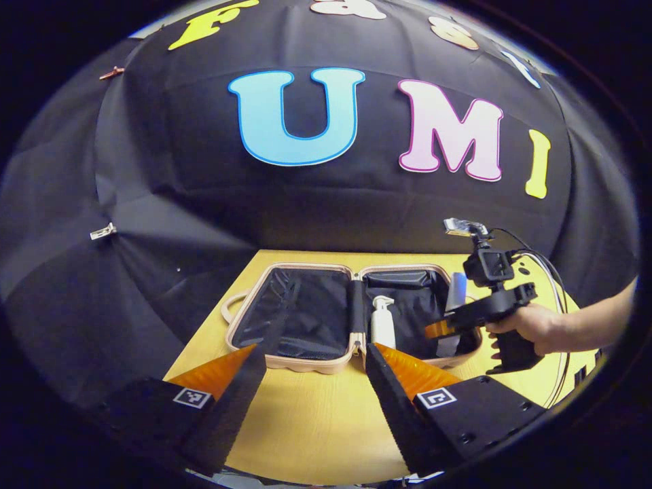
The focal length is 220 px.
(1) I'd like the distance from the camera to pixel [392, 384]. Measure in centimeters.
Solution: 8.6 centimeters
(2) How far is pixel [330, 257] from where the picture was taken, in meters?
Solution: 0.706 meters
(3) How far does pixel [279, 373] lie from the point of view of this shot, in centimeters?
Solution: 31.5 centimeters
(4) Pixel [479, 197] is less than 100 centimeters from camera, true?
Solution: yes
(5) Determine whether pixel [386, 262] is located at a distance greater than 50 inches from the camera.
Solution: no
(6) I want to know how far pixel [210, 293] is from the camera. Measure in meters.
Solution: 0.687 meters
